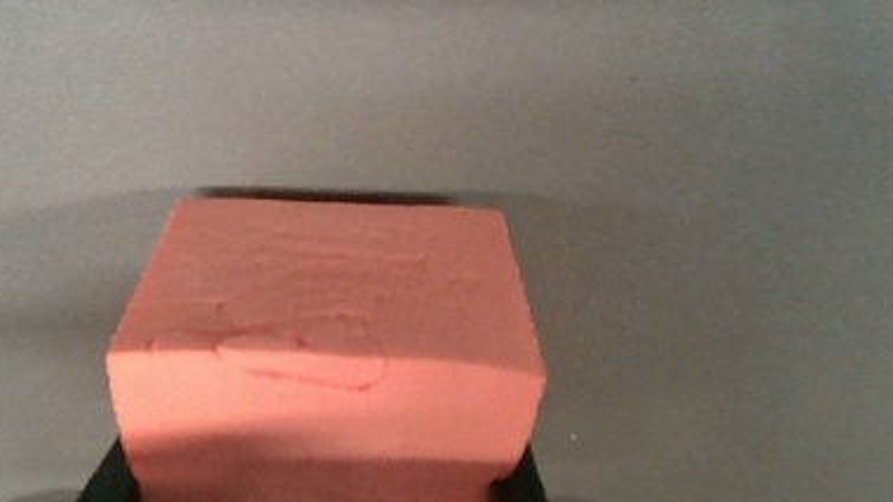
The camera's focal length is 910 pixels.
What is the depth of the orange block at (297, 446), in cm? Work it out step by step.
True size: about 5.6 cm
Edges: (124, 444), (522, 449)
Size in pixels = sqrt((522 - 124)^2 + (449 - 444)^2) = 398 px
Depth = focal length * true size / size in pixels = 910 * 5.6 / 398 = 12.8 cm
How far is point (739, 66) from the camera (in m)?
0.18
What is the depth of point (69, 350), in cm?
19.6
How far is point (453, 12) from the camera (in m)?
0.18
